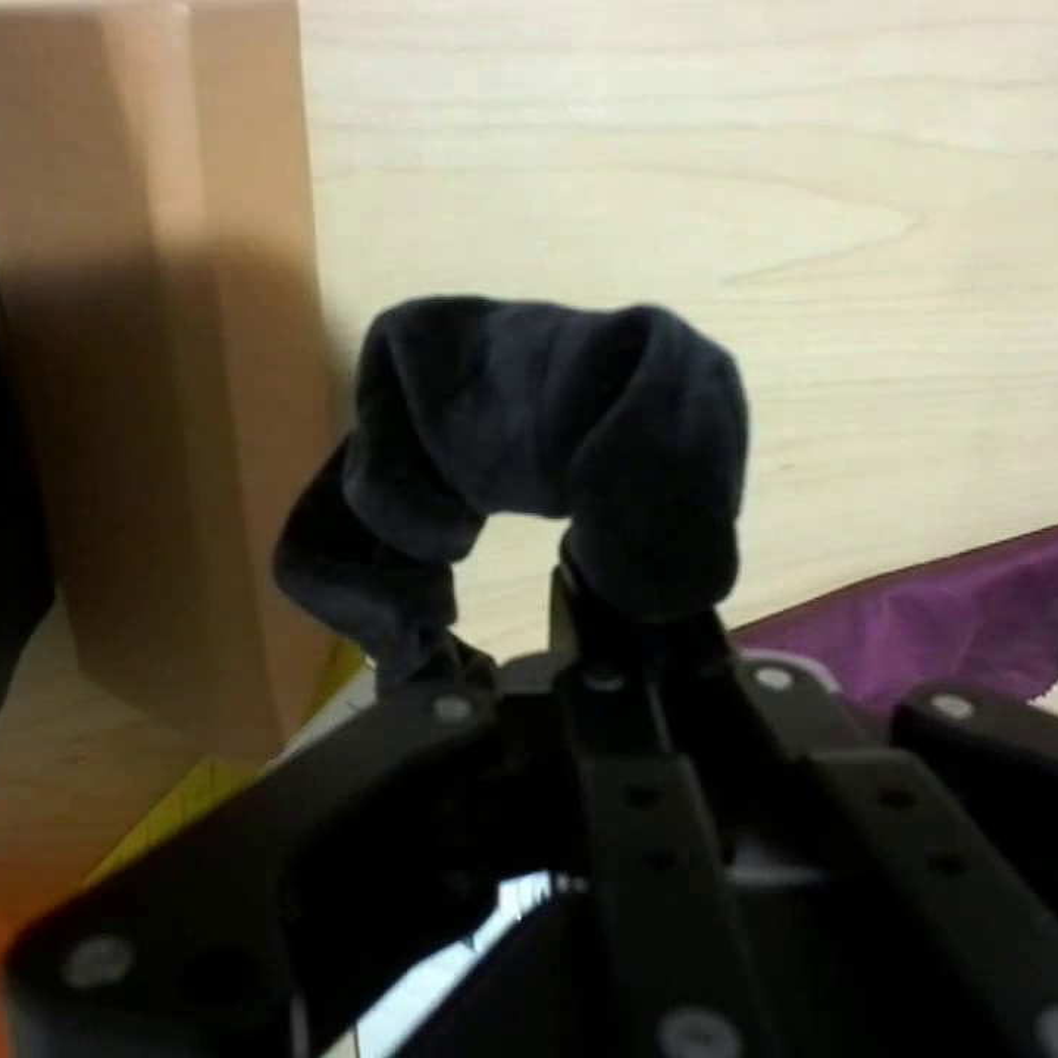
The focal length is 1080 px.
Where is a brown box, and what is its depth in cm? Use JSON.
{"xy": [166, 368], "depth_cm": 20.6}
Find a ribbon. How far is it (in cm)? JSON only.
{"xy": [519, 396], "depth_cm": 13.4}
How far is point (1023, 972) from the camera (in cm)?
7.4
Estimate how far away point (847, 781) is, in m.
0.099
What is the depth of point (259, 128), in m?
0.219
